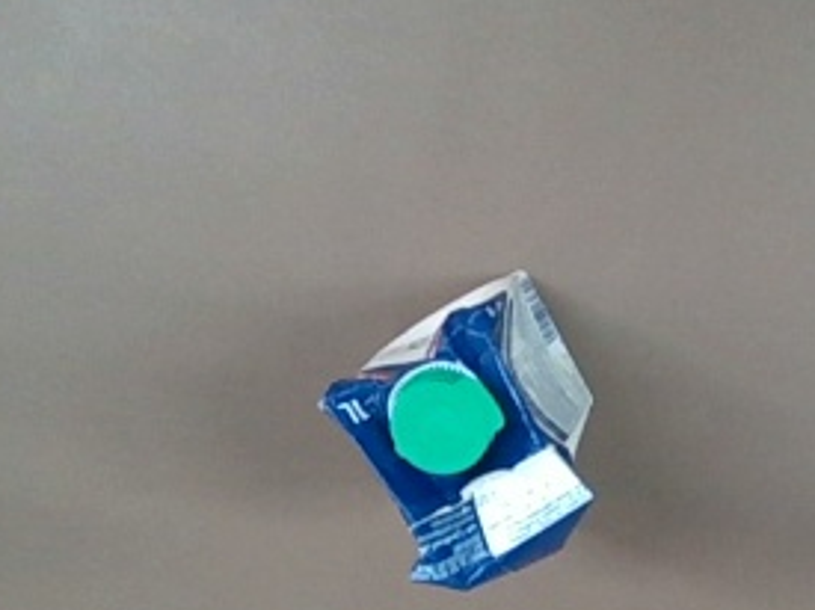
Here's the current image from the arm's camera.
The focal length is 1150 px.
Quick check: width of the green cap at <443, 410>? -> About 1.3 inches.
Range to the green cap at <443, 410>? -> About 13.5 inches.
